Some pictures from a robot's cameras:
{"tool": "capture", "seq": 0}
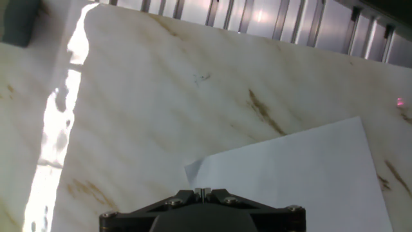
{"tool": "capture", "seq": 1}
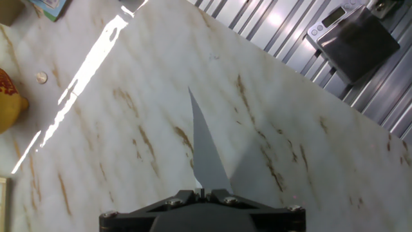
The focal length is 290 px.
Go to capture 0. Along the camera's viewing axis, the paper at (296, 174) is 0.335 m out.
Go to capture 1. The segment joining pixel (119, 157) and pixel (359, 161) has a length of 0.448 m.
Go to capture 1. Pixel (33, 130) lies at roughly 0.604 m from the camera.
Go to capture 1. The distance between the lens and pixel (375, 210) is 0.513 m.
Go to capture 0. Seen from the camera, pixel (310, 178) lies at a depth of 0.334 m.
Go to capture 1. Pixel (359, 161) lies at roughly 0.517 m from the camera.
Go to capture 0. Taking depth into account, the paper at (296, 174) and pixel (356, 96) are 0.110 m apart.
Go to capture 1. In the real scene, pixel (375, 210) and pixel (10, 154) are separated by 0.718 m, point to point.
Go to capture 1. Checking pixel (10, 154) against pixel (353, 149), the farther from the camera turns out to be pixel (10, 154).
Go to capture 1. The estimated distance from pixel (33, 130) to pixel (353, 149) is 0.626 m.
